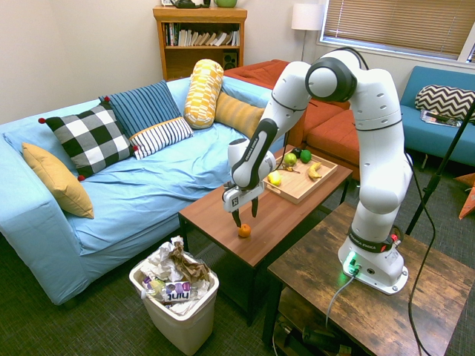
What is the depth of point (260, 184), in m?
1.176
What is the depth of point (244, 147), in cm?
102.5
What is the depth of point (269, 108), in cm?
86.4
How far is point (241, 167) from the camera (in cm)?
93.6
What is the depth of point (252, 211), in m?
1.221
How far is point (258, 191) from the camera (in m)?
1.179
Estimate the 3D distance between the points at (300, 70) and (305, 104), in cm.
9.8
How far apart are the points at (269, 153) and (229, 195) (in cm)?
21.0
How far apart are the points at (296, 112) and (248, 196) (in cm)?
41.4
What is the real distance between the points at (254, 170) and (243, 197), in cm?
22.6
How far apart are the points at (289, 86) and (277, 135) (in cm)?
14.1
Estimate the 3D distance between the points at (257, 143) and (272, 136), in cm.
5.3
